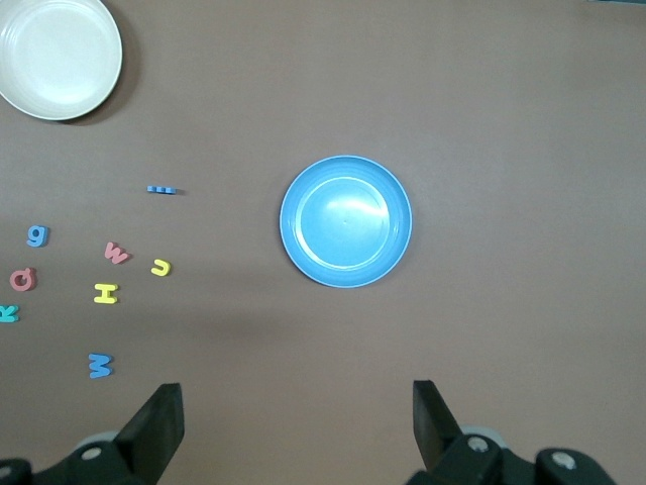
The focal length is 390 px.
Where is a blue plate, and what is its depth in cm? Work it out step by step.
Location: (346, 217)
Endpoints: (280, 221), (411, 221)
Span in pixels = 411 - 280 = 131 px
Real span: about 19.7 cm
Distance from the camera = focal length * real span / span in pixels = 390 * 19.7 / 131 = 58.6 cm
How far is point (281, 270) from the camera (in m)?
0.607
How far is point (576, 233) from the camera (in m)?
0.610
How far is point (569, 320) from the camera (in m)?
0.616
